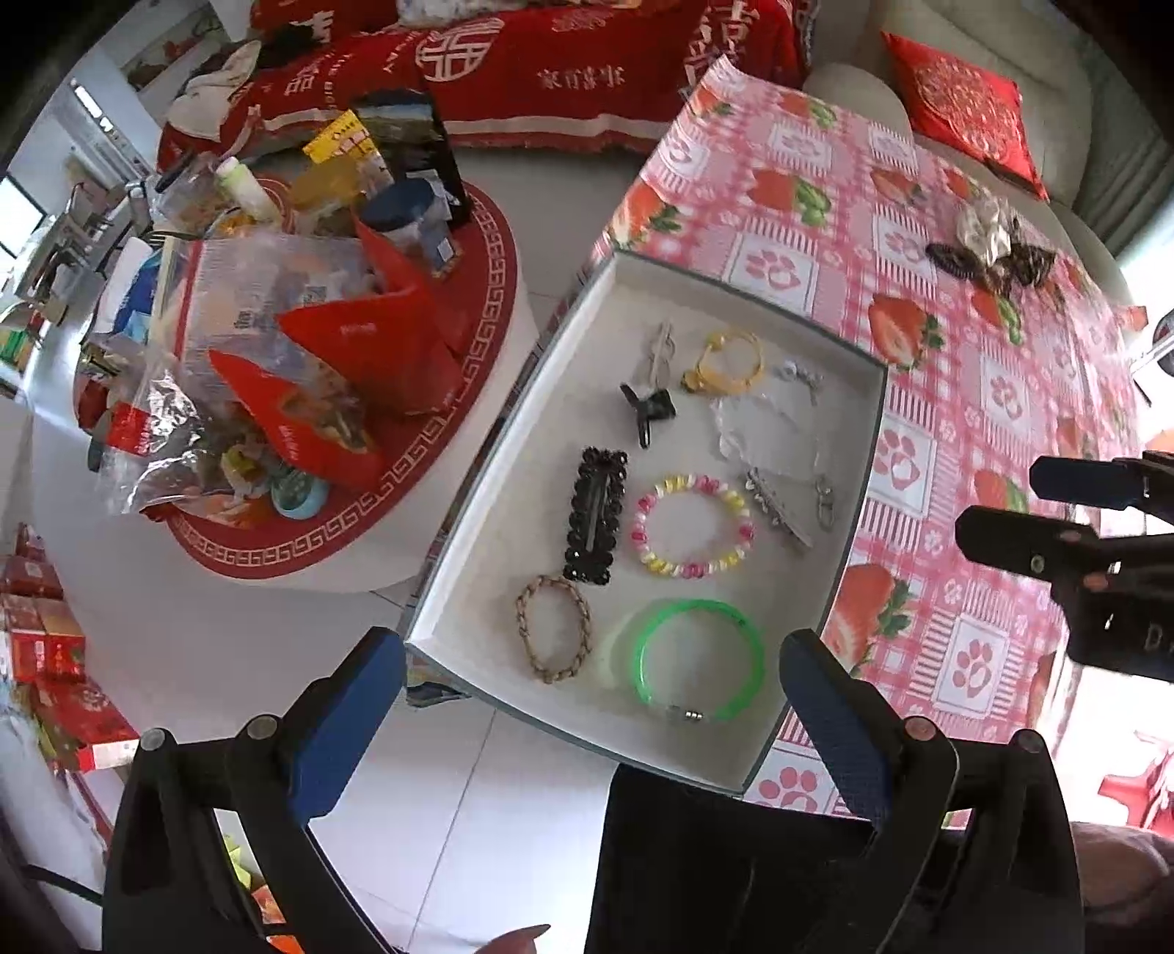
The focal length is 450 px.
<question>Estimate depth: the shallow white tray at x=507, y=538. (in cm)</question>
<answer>26.6 centimeters</answer>
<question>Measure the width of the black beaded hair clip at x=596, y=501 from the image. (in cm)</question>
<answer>2.7 centimeters</answer>
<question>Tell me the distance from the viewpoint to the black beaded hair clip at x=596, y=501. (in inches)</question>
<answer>10.2 inches</answer>
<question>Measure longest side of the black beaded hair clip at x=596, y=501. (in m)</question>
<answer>0.077 meters</answer>
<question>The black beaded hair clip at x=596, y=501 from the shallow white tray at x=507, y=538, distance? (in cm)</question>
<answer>5.8 centimeters</answer>
